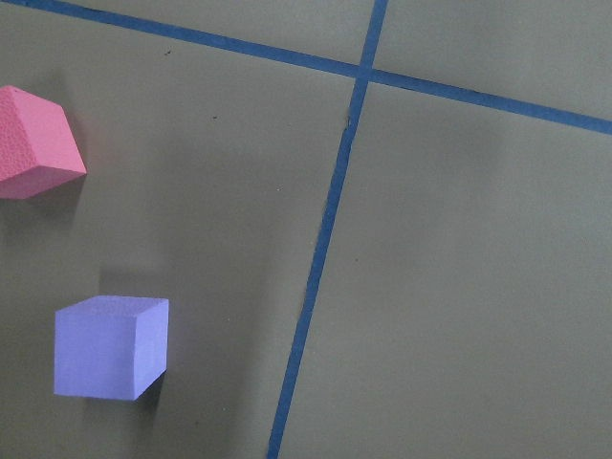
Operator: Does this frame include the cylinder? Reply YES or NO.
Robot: NO
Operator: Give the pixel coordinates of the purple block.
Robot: (111, 345)
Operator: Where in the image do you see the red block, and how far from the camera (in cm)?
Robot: (34, 144), 30.9 cm
